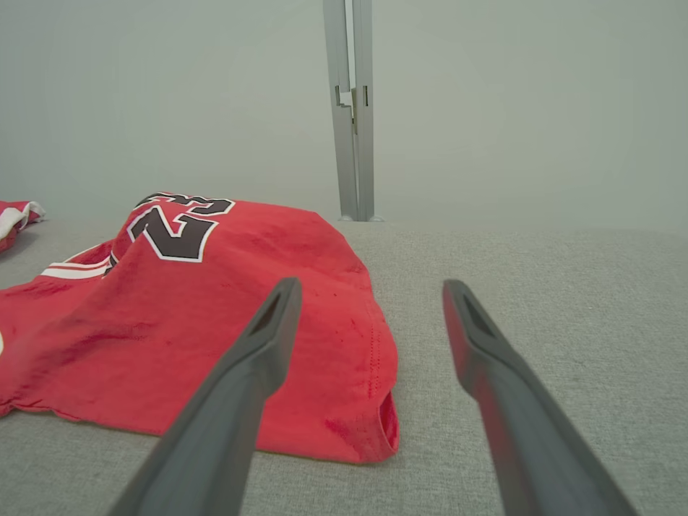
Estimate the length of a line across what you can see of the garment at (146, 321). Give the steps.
True size ≈ 16.9 cm
Opposite edges: (145, 199), (147, 432)
Size in pixels = √((147 − 145)² + (432 − 199)²) = 233 px
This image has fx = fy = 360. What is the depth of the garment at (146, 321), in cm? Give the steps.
Distance from the camera = focal length × true size ÷ size in pixels = 360 × 16.9 ÷ 233 = 26.1 cm
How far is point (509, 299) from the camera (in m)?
0.314
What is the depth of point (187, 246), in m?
0.250
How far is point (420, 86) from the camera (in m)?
0.638
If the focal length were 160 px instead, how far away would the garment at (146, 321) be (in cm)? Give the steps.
Distance from the camera = focal length × true size ÷ size in pixels = 160 × 16.9 ÷ 233 = 11.6 cm
